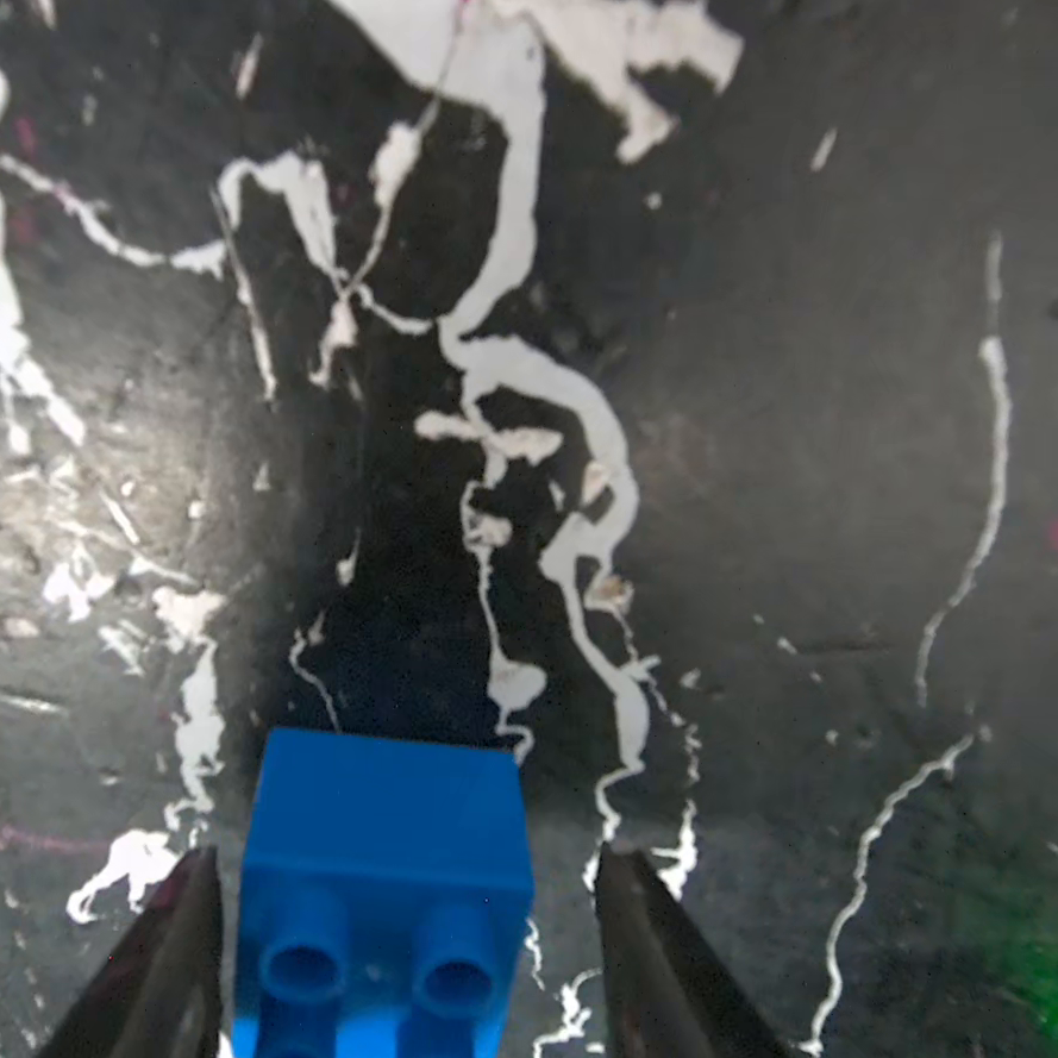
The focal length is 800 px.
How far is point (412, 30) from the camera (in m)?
0.07
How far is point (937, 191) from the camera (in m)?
0.08
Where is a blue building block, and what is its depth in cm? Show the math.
Position in the image: (390, 889)
Endpoints: (239, 911), (521, 940)
Apparent size = sqrt((521 - 239)**2 + (940 - 911)**2) = 283 px
Actual size ~ 3.0 cm
Depth = focal length * actual size / apparent size = 800 * 3.0 / 283 = 8.5 cm
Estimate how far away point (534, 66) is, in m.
0.07
